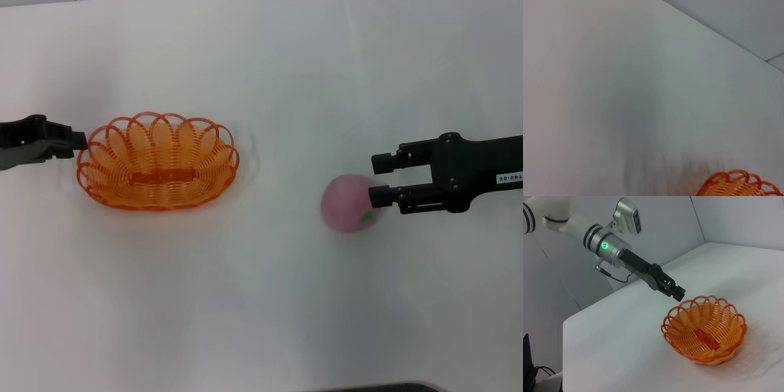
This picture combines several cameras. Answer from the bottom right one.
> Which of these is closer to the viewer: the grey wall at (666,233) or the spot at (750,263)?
spot at (750,263)
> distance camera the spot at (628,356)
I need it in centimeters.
54.8
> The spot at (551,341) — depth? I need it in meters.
1.421
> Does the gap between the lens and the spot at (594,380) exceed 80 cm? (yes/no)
No.
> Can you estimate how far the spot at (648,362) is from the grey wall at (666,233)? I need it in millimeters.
604
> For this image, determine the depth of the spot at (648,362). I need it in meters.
0.500
